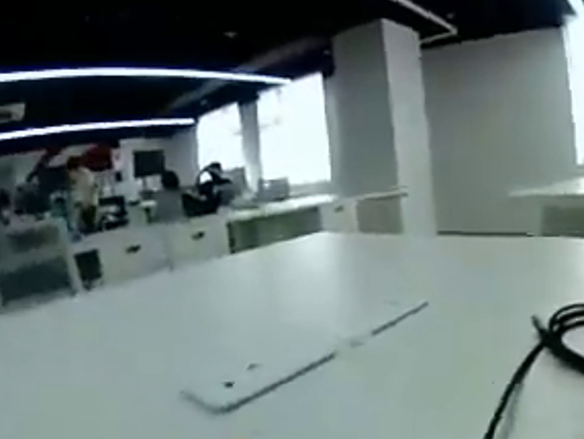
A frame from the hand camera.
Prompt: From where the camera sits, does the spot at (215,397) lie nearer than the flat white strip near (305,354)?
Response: yes

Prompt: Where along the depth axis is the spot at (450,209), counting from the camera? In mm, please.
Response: 5538 millimeters

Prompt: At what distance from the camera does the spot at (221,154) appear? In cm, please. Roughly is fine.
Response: 694 centimeters

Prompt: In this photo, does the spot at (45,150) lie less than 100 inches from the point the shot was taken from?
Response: no

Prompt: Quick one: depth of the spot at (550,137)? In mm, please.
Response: 4410 millimeters

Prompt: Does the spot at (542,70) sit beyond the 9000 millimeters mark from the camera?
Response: no

